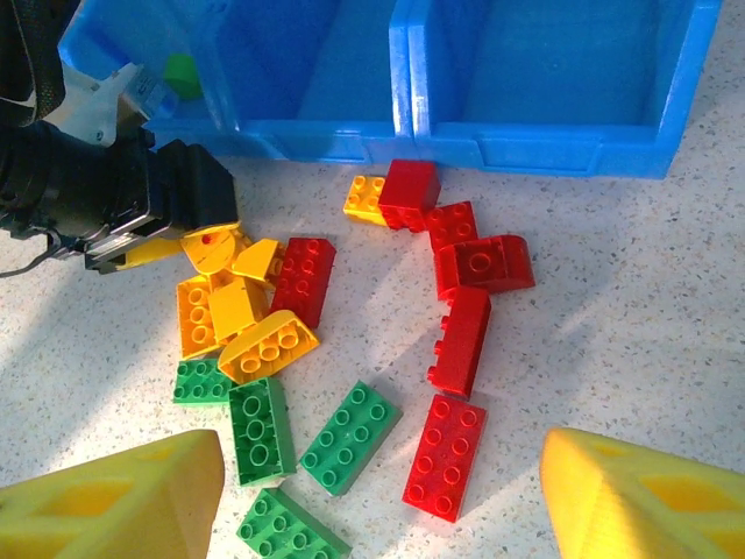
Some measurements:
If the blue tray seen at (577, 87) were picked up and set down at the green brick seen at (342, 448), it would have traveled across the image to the left.
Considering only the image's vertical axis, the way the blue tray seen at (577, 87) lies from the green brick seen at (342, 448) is up.
